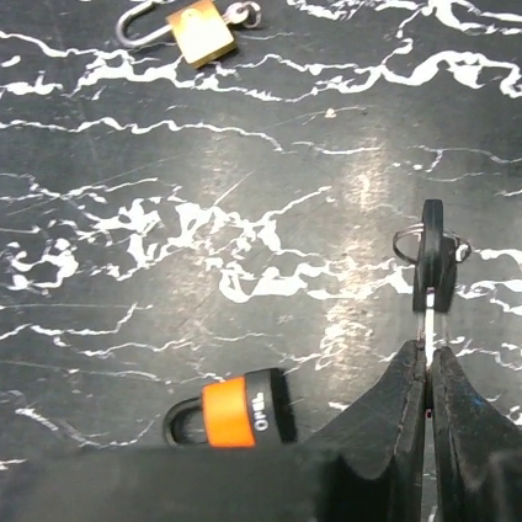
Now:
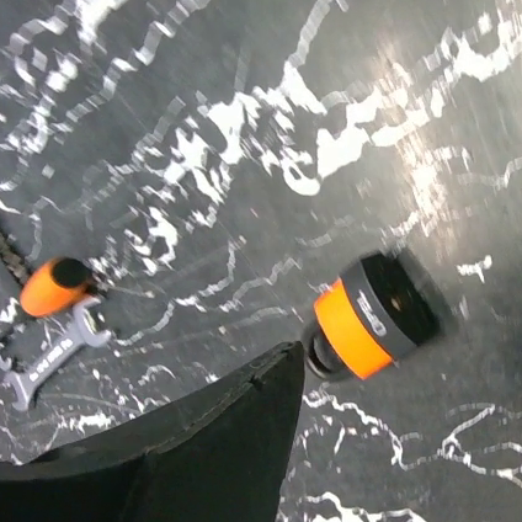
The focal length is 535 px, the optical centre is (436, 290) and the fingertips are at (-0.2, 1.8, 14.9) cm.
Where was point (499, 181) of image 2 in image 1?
[383, 360]
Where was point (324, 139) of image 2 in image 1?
[271, 273]
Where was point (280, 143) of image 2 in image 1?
[231, 257]
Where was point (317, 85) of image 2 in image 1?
[284, 237]
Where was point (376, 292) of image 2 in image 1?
[272, 397]
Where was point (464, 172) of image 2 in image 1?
[363, 344]
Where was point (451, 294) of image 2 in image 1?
[316, 419]
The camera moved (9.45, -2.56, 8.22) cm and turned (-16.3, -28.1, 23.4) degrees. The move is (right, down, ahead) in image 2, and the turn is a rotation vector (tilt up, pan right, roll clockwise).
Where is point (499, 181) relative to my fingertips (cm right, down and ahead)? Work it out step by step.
In image 1: (383, 360)
Lens distortion: small
Corrected for the turn = (383, 360) rotated by (16.3, 28.1, -23.4) degrees = (654, 166)
Shift in x = 654 - 499 = 155 px
Pixels from centre = 654 - 436 = 218 px
Depth = (focal length * move right - pixels from centre * move ahead) / shift = (535 * 9.45 - 218 * 8.22) / 155 = (5055.75 - 1791.96) / 155 = 3263.79 / 155 = 21.1 cm
Right of the camera = (x - centre x) * depth / focal length = (499 - 436) * 21.1 / 535 = 2.5 cm
Down from the camera = (y - centre y) * depth / focal length = (181 - 290) * 21.1 / 535 = -4.3 cm
From the fingertips = (right, down, depth) - fingertips = (2.5, -4.3, 21.1) - (-0.2, 1.8, 14.9) = (2.7, -6.1, 6.2) cm
Between the fingers? no
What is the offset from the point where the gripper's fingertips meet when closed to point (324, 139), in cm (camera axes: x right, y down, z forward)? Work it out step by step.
In image 1: (271, 273)
Lens distortion: small
Corrected for the turn = (271, 273) rotated by (16.3, 28.1, -23.4) degrees = (508, 134)
Shift in x = 508 - 324 = 184 px
Pixels from centre = 508 - 436 = 72 px
Depth = (focal length * move right - pixels from centre * move ahead) / shift = (535 * 9.45 - 72 * 8.22) / 184 = (5055.75 - 591.84) / 184 = 4463.91 / 184 = 24.3 cm
Right of the camera = (x - centre x) * depth / focal length = (324 - 436) * 24.3 / 535 = -5.1 cm
Down from the camera = (y - centre y) * depth / focal length = (139 - 290) * 24.3 / 535 = -6.9 cm
From the fingertips = (right, down, depth) - fingertips = (-5.1, -6.9, 24.3) - (-0.2, 1.8, 14.9) = (-4.9, -8.7, 9.4) cm
Between the fingers? no
